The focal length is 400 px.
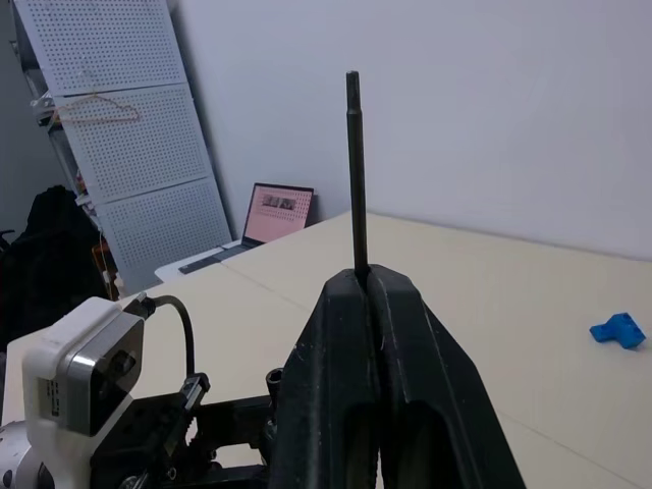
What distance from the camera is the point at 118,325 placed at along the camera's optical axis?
7.31 inches

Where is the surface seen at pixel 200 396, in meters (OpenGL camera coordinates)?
(-0.070, -0.089, -0.233)

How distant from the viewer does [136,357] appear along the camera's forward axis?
0.197 metres

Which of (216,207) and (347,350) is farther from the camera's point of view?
(216,207)

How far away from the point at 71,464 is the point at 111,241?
109.5 cm

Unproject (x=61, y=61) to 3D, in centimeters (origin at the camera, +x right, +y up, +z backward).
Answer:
(-68.8, 49.2, -105.2)

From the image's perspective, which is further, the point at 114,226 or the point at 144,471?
the point at 114,226

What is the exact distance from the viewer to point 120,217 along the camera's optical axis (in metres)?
1.151

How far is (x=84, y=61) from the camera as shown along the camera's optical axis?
1080 mm

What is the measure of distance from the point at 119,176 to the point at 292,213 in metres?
0.517

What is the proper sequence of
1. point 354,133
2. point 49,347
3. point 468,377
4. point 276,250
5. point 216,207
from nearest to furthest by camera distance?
point 468,377 → point 354,133 → point 49,347 → point 276,250 → point 216,207

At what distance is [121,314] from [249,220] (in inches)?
42.56

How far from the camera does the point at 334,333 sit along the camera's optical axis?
6.8 cm

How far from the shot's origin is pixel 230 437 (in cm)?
22.7

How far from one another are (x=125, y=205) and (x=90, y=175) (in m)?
0.121

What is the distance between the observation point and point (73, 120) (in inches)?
41.94

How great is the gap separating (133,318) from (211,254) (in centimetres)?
95.5

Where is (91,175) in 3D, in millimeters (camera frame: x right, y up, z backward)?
(-636, 194, -1103)

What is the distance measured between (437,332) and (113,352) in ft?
0.510

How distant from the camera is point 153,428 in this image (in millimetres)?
190

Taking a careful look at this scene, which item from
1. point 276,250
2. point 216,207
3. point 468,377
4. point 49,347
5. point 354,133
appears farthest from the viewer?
point 216,207

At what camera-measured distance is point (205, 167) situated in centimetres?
133.2

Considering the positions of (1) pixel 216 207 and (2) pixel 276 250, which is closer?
(2) pixel 276 250
